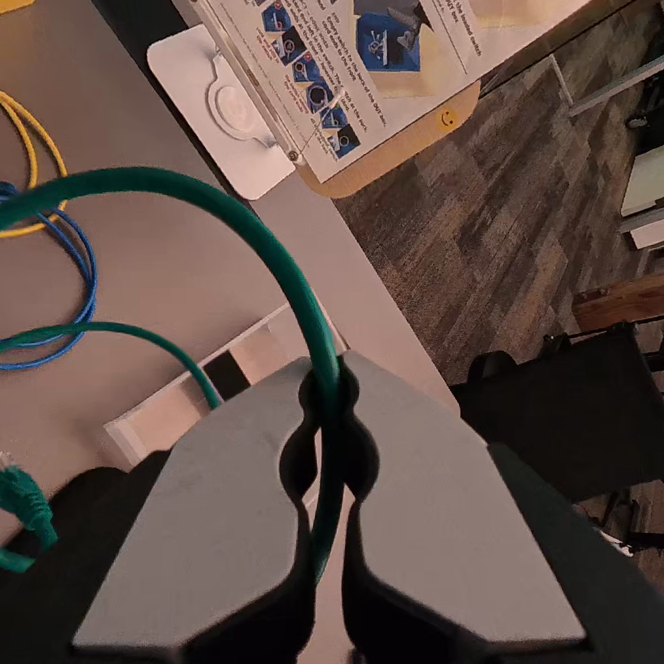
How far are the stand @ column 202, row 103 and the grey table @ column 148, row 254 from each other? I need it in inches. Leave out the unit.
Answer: 9.6
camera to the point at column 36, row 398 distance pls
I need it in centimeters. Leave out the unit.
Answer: 54.0
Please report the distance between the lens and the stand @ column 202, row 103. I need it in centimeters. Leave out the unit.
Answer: 76.9
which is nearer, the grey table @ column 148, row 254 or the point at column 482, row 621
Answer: point at column 482, row 621
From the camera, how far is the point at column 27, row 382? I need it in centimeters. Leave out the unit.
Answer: 54.0
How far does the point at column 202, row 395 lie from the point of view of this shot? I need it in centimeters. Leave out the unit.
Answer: 66.6
